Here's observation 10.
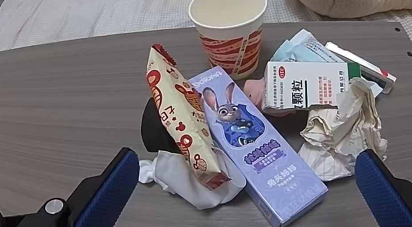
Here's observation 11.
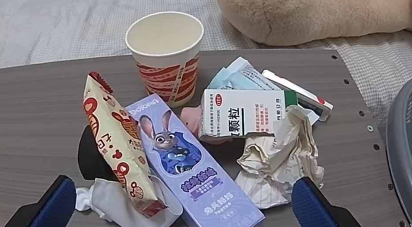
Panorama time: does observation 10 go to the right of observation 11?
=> no
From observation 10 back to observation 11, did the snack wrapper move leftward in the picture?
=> yes
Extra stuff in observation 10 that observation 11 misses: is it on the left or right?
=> left
